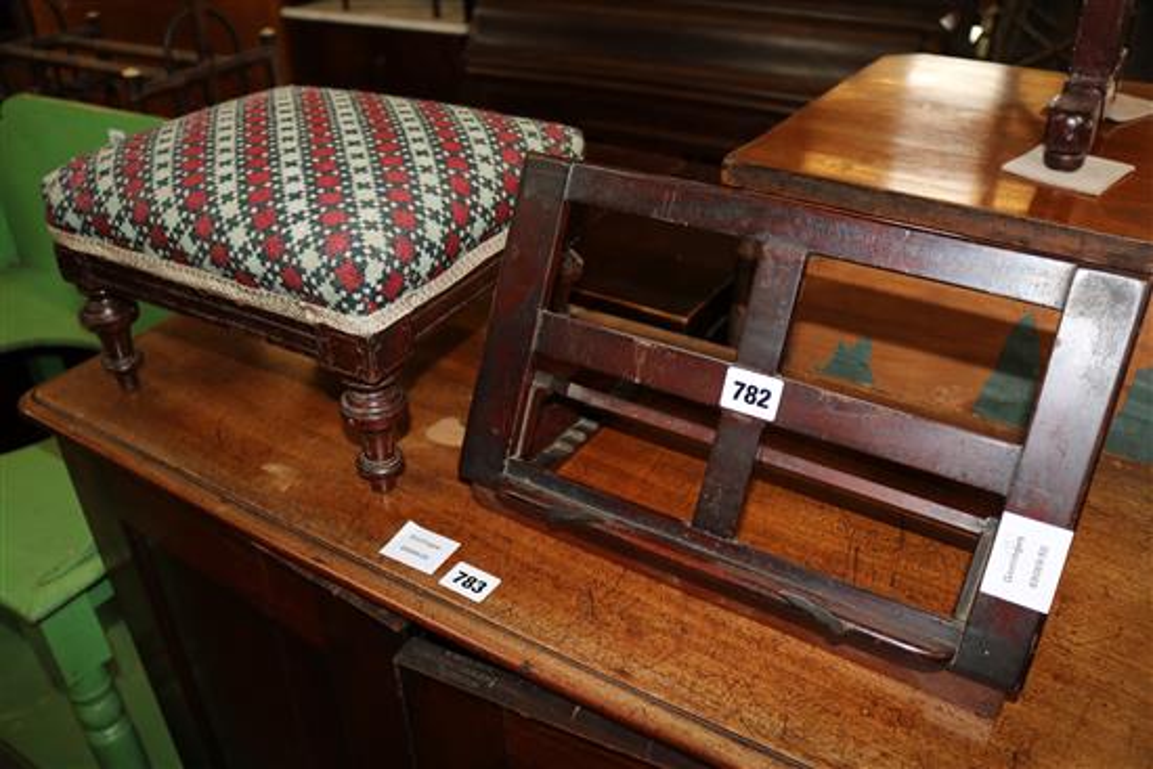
What width must the gripper clear to close on the label with number 782 at column 751, row 392 in millimetres? -> 36 millimeters.
Need the stool cushion at column 309, row 200's length. (Unit: millimetres) -> 396 millimeters.
Find the depth of the stool cushion at column 309, row 200. (Unit: millimetres) -> 1013 millimeters.
